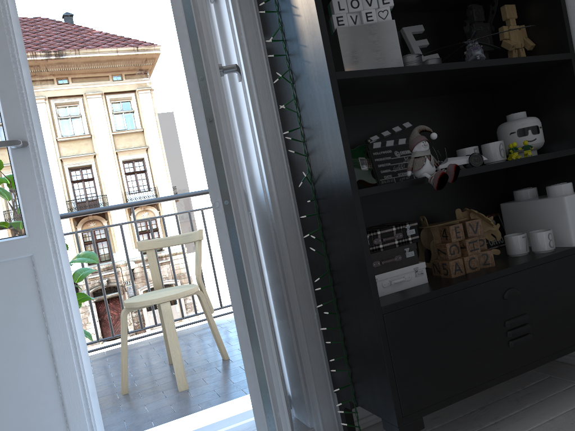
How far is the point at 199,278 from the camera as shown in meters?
2.62

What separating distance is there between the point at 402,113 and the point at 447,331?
2.56 ft

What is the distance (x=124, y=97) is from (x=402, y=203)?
23.6 m

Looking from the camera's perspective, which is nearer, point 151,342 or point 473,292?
point 473,292

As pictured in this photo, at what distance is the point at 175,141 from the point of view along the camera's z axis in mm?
44327

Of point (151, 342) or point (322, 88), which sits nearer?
point (322, 88)

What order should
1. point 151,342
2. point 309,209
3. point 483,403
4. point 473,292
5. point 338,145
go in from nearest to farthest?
point 338,145 → point 473,292 → point 309,209 → point 483,403 → point 151,342

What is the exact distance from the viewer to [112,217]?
22570 mm

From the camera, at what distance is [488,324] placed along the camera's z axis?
54.9 inches

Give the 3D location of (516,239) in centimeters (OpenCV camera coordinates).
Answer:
(73, 6, 158)

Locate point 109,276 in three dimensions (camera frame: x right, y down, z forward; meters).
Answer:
(-7.99, 2.55, 22.32)

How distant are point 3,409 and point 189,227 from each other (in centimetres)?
4371

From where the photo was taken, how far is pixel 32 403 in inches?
55.4

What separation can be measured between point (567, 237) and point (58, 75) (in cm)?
2414

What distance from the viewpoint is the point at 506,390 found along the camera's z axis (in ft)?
5.59

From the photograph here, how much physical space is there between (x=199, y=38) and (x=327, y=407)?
3.80 feet

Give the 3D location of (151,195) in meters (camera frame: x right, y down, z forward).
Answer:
(-6.29, -1.11, 22.99)

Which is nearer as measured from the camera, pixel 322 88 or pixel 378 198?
pixel 322 88

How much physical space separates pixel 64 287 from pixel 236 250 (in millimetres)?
669

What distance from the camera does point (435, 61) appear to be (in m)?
1.66

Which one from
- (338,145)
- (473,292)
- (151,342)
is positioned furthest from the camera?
(151,342)

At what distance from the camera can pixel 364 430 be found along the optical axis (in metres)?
1.62

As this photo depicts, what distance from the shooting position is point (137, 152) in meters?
23.2
